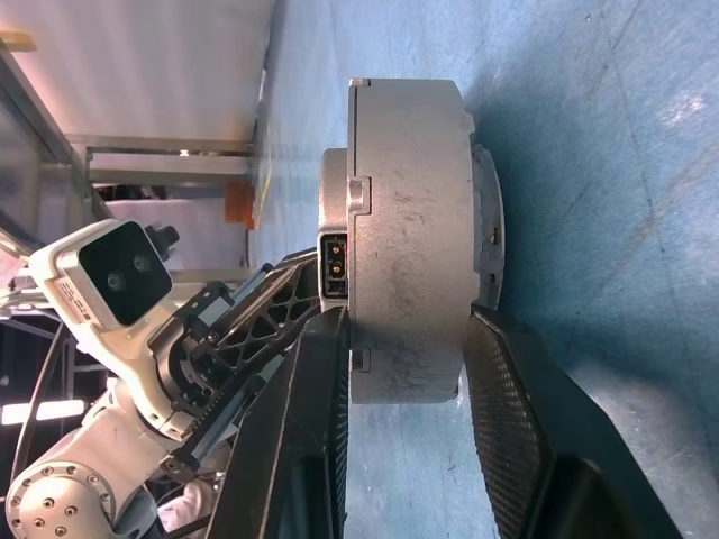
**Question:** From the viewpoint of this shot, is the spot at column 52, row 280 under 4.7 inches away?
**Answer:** no

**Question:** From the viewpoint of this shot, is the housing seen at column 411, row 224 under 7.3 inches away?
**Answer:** yes

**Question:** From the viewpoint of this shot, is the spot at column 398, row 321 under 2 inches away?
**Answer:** no

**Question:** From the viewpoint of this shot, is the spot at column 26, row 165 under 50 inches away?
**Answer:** yes

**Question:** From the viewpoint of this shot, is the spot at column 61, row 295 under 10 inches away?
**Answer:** yes

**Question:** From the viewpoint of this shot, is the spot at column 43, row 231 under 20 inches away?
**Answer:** no

